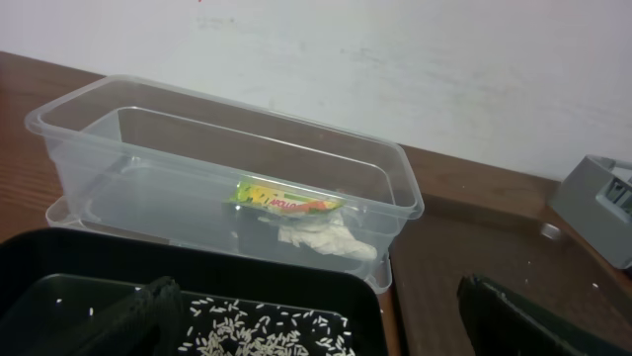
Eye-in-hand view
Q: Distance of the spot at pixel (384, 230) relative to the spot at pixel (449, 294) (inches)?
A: About 4.6 in
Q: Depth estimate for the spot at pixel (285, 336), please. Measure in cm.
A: About 24.8 cm
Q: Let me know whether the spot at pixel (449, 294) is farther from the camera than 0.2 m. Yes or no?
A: Yes
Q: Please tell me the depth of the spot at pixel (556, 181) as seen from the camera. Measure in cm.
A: About 65.8 cm
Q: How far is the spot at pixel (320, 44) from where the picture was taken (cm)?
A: About 53.1 cm
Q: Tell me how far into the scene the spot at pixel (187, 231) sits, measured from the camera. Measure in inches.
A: About 11.3 in
